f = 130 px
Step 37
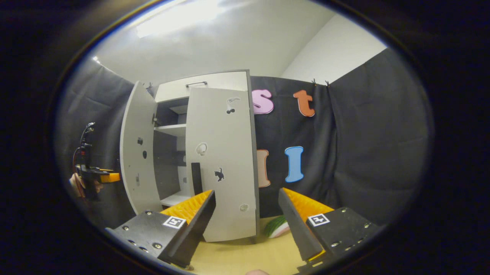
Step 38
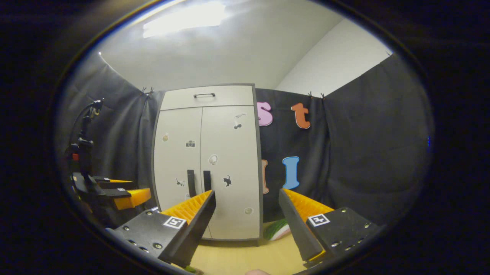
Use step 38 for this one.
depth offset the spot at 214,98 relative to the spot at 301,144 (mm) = -381
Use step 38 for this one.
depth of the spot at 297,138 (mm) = 1021
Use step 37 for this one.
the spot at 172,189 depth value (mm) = 642
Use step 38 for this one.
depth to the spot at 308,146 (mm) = 1023
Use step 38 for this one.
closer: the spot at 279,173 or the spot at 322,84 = spot at 279,173
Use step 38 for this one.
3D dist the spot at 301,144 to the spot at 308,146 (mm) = 94
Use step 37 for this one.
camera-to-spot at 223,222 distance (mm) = 414
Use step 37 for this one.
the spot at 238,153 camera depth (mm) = 466
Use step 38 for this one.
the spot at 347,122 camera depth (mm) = 853
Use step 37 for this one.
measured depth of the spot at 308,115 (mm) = 945
